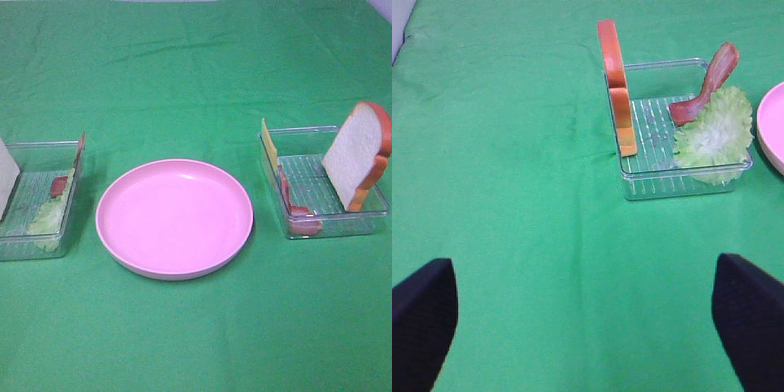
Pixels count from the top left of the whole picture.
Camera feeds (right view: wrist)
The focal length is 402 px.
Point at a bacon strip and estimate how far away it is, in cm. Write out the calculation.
Pixel: (707, 81)
Edges: (674, 121), (737, 49)
Size in pixels = √((737 − 674)² + (121 − 49)²) = 96 px
Actual size ≈ 11.0 cm
Depth = focal length × actual size ÷ size in pixels = 402 × 11.0 ÷ 96 = 46.1 cm
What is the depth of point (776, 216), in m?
0.421
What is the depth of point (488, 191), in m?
0.462
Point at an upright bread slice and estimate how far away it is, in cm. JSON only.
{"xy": [615, 90], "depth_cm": 41.8}
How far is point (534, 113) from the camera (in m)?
0.547
